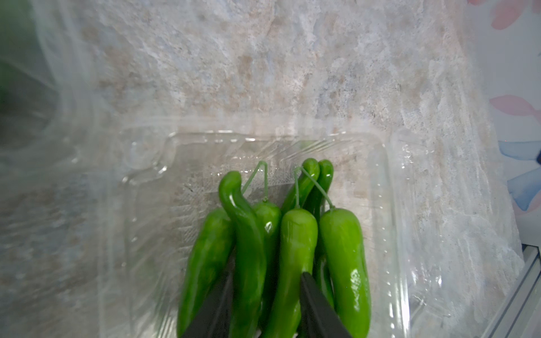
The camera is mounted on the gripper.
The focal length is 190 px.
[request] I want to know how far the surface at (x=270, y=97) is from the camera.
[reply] about 13.4 cm
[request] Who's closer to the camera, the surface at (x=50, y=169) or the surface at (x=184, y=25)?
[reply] the surface at (x=50, y=169)
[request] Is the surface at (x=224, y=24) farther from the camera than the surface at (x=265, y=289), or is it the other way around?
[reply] the surface at (x=224, y=24)
